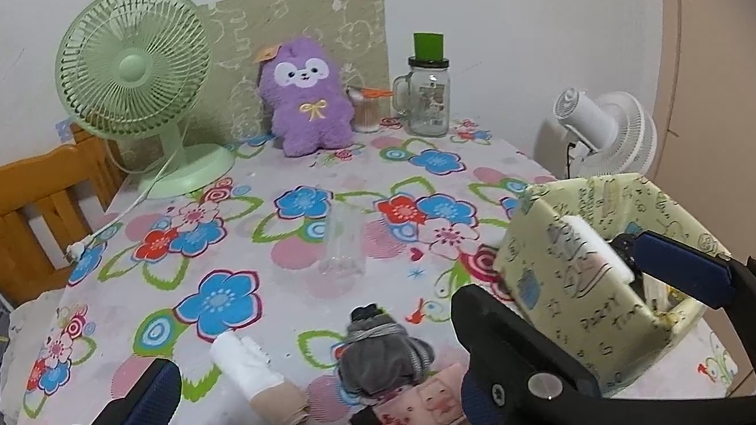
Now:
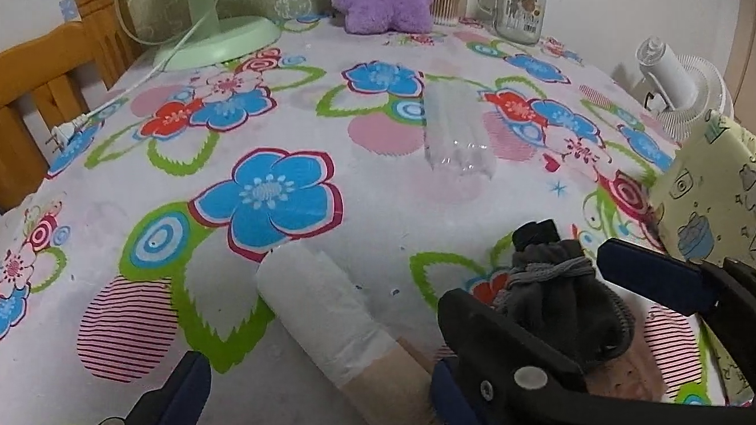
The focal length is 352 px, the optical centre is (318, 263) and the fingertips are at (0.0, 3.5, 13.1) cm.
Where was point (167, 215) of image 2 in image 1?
[160, 317]
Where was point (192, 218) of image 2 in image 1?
[175, 319]
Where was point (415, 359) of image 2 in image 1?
[294, 388]
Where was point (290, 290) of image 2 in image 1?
[227, 357]
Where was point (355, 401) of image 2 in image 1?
[257, 409]
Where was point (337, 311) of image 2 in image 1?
[250, 366]
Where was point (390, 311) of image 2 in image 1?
[282, 365]
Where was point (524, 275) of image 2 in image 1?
[349, 339]
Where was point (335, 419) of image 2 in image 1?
[251, 420]
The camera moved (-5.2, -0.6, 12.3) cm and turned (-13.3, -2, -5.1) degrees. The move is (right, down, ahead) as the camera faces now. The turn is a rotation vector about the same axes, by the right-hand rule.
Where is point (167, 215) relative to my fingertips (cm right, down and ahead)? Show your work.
Same point in image 1: (160, 317)
Lens distortion: small
With the camera's turn undone = (160, 317) rotated by (13.3, 2, 5.1) degrees = (175, 221)
Shift in x = 175 - 167 = 8 px, too small to triangulate
Depth: about 19.2 cm
Right of the camera: about -8.9 cm
Down from the camera: about -2.8 cm
From the fingertips = (right, down, depth) - fingertips = (-8.9, -2.8, 19.2) - (0.0, 3.5, 13.1) = (-8.9, -6.3, 6.1) cm
Between the fingers? no
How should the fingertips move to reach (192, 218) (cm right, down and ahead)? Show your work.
Same point in image 1: (175, 319)
Lens distortion: small
With the camera's turn undone = (175, 319) rotated by (13.3, 2, 5.1) degrees = (189, 225)
Shift in y = 225 - 218 = 7 px, too small to triangulate
Depth: about 18.8 cm
Right of the camera: about -7.1 cm
Down from the camera: about -2.5 cm
From the fingertips = (right, down, depth) - fingertips = (-7.1, -2.5, 18.8) - (0.0, 3.5, 13.1) = (-7.1, -6.0, 5.7) cm
Between the fingers? no
